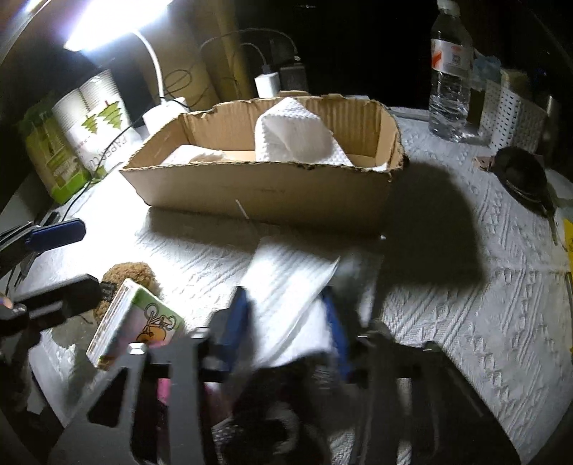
Compute the depth of the cardboard box @ column 269, row 193 in camera coordinates. Measure in m. Roughly 0.152 metres
Is the spot at column 188, row 198 farther from the camera than the folded white paper towel @ column 287, row 272? True or false? True
what depth is the spot at column 315, row 126 at
Measure in m. Roughly 0.179 metres
how about the spot at column 301, row 176, is it farther than 0.056 metres from the camera
True or false? True
Could you work out the distance between the spot at column 315, row 126 and the cardboard box @ column 269, row 193? Measure in m. Roughly 0.083 metres
